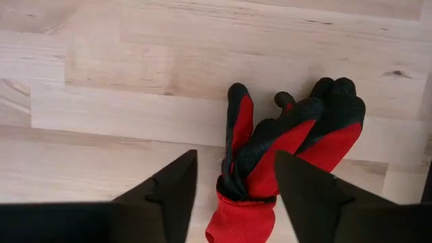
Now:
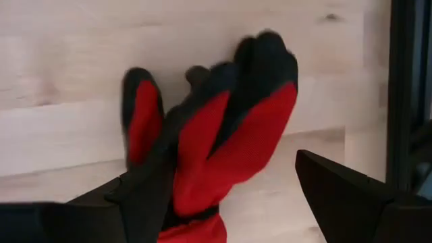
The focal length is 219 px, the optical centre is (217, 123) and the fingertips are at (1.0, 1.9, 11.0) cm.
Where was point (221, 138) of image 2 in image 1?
[298, 150]
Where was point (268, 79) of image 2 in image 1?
[344, 117]
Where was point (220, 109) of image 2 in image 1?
[308, 131]
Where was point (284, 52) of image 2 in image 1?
[355, 97]
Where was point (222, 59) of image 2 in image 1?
[301, 89]
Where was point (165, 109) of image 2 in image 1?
[254, 118]
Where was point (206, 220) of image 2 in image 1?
[267, 204]
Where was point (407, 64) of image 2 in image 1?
out of view
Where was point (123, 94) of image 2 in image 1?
[228, 101]
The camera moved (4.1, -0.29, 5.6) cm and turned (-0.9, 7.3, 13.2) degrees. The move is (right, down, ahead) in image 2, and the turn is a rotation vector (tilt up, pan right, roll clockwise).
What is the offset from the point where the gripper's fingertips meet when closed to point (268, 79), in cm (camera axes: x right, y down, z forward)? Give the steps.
In image 1: (344, 117)
Lens distortion: small
With the camera's turn undone = (344, 117) rotated by (0.9, -7.3, -13.2) degrees = (305, 90)
Parallax in x = 305 - 268 = 37 px
Pixels from centre = 305 - 217 = 88 px
Depth = (focal length * move right - pixels from centre * move ahead) / parallax = (219 * 4.1 - 88 * 5.6) / 37 = (897.9 - 492.8) / 37 = 405.1 / 37 = 10.9 cm
Right of the camera = (x - centre x) * depth / focal length = (268 - 217) * 10.9 / 219 = 2.5 cm
Down from the camera = (y - centre y) * depth / focal length = (79 - 123) * 10.9 / 219 = -2.2 cm
Offset = (right, down, depth) - fingertips = (2.5, -2.2, 10.9) - (1.0, 1.9, 11.0) = (1.5, -4.1, -0.1) cm
Between the fingers? no
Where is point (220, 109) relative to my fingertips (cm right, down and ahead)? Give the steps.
In image 1: (308, 131)
Lens distortion: small
With the camera's turn undone = (308, 131) rotated by (0.9, -7.3, -13.2) degrees = (276, 110)
Parallax in x = 276 - 220 = 56 px
Pixels from centre = 276 - 217 = 59 px
Depth = (focal length * move right - pixels from centre * move ahead) / parallax = (219 * 4.1 - 59 * 5.6) / 56 = (897.9 - 330.4) / 56 = 567.5 / 56 = 10.1 cm
Right of the camera = (x - centre x) * depth / focal length = (220 - 217) * 10.1 / 219 = 0.1 cm
Down from the camera = (y - centre y) * depth / focal length = (109 - 123) * 10.1 / 219 = -0.6 cm
Offset = (right, down, depth) - fingertips = (0.1, -0.6, 10.1) - (1.0, 1.9, 11.0) = (-0.9, -2.5, -0.9) cm
Between the fingers? no
